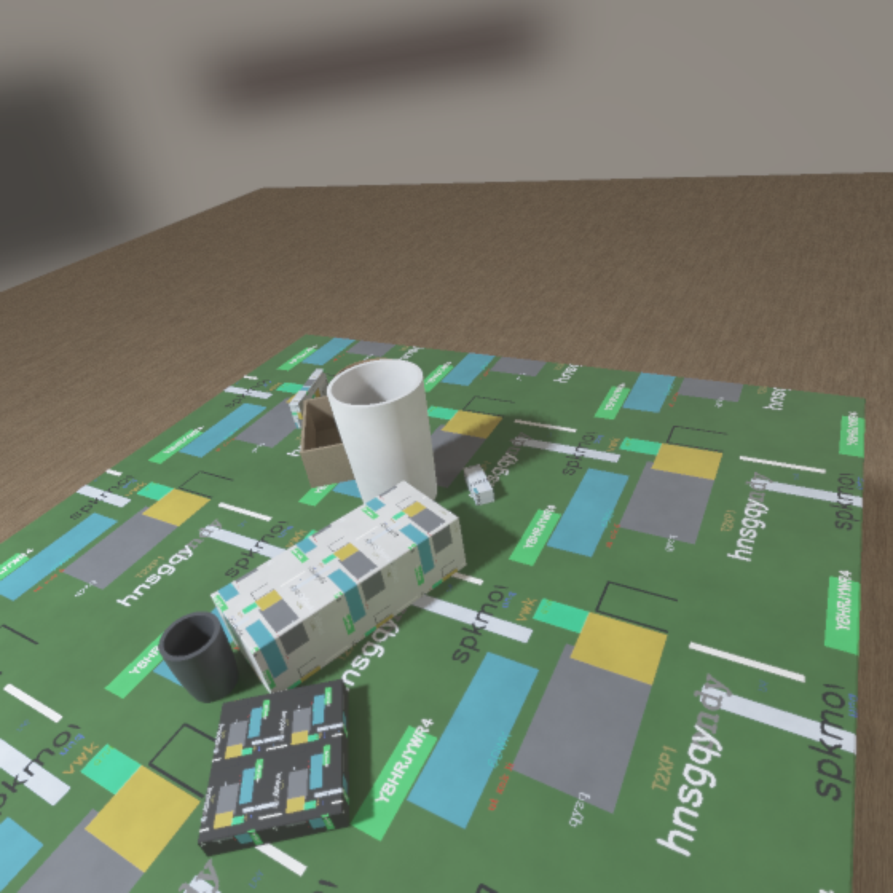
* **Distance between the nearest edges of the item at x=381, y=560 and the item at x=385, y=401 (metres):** 0.015 meters
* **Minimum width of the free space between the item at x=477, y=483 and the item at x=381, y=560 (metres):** 0.072 meters
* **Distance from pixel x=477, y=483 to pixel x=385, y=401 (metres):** 0.148 meters
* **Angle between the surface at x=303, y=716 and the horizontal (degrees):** 0°
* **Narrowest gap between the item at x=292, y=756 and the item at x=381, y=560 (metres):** 0.007 meters
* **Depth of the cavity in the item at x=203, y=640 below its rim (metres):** 0.065 meters
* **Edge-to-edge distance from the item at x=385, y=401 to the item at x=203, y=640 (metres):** 0.220 meters
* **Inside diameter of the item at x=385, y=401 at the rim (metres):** 0.097 meters
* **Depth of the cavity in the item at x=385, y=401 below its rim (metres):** 0.156 meters
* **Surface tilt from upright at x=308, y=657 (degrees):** 0°
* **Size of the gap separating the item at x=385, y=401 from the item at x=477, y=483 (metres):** 0.035 meters
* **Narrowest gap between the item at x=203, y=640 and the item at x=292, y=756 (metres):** 0.021 meters
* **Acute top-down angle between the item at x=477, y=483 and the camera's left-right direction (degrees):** 76°
